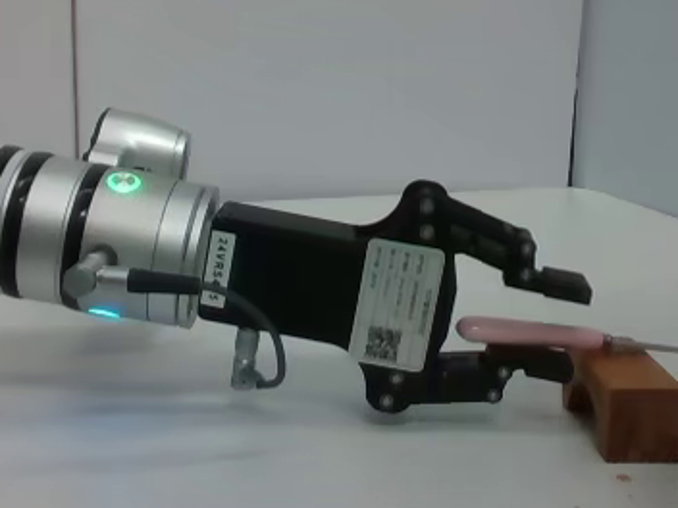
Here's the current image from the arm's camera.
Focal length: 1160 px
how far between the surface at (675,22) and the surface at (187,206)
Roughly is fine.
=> Around 0.54 m
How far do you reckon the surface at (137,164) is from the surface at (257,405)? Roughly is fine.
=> Around 0.11 m
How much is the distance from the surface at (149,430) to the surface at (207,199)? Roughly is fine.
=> Around 0.09 m
